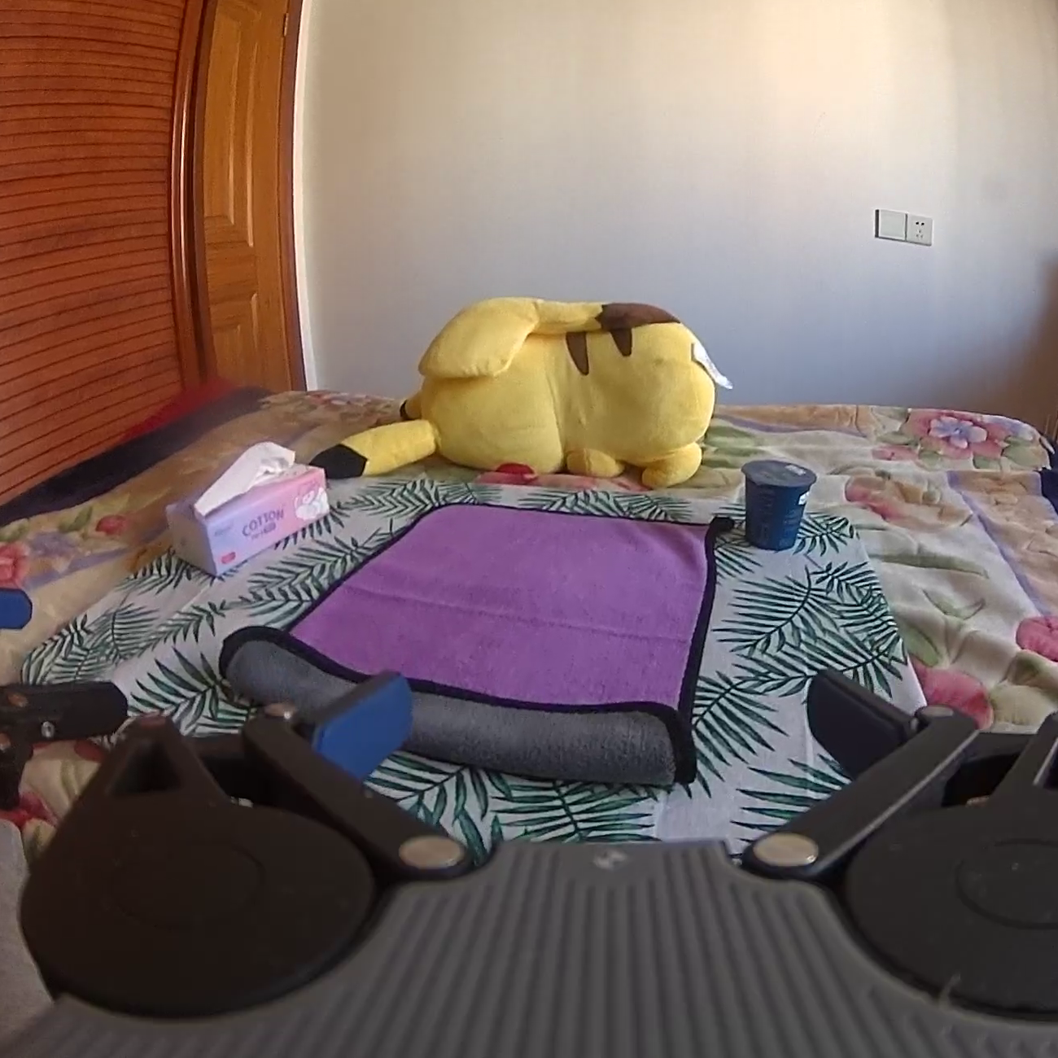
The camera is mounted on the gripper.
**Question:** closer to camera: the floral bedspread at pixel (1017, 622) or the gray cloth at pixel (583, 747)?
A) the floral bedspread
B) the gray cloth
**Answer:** B) the gray cloth

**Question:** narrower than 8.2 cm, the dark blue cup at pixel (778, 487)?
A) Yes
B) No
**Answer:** A) Yes

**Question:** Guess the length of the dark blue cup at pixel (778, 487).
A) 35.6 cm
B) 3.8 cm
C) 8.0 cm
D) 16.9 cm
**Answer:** C) 8.0 cm

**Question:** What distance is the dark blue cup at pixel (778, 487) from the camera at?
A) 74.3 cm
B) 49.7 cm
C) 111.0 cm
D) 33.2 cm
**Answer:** B) 49.7 cm

